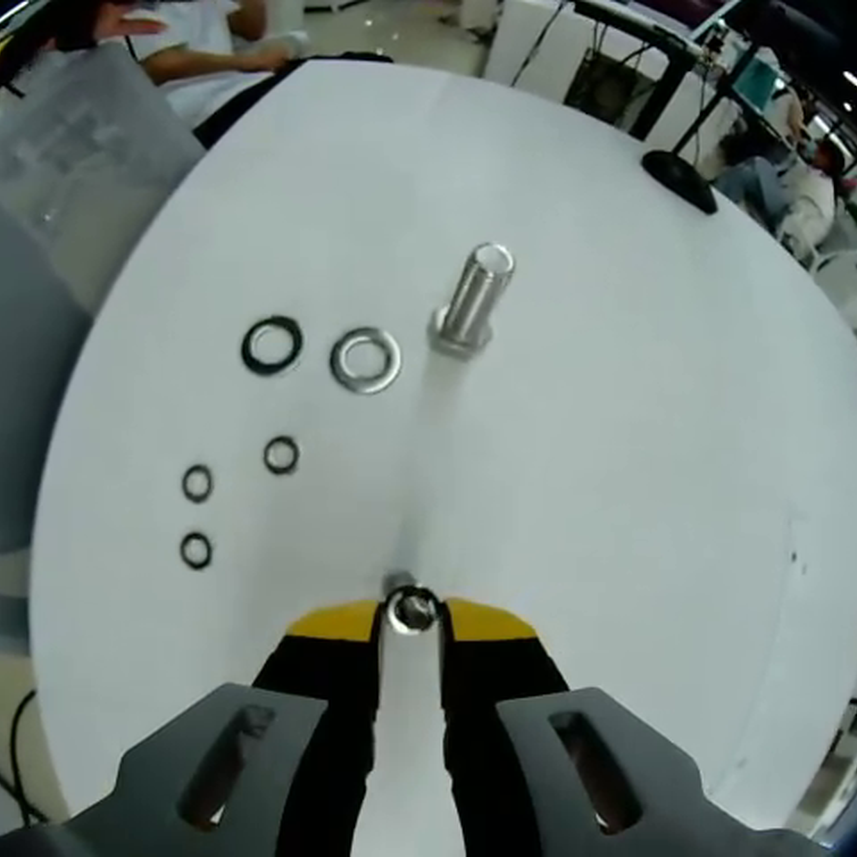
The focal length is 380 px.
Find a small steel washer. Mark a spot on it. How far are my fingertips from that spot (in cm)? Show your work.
Where the fingertips would meet: pixel (409, 609), depth ~ 12.5 cm
Small steel washer: pixel (368, 384), depth ~ 18.5 cm
Ahead = object depth - fingertip depth = 18.5 - 12.5 = 6.0 cm
Right of the fingertips ~ -1.9 cm
Down from the fingertips ~ -8.7 cm
Total distance = sqrt(ahead**2 + right**2 + down**2) = sqrt(6.0**2 + (-1.9)**2 + (-8.7)**2) = 10.7 cm
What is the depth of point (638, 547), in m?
0.177
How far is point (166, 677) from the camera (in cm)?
14.1
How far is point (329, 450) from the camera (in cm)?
17.7
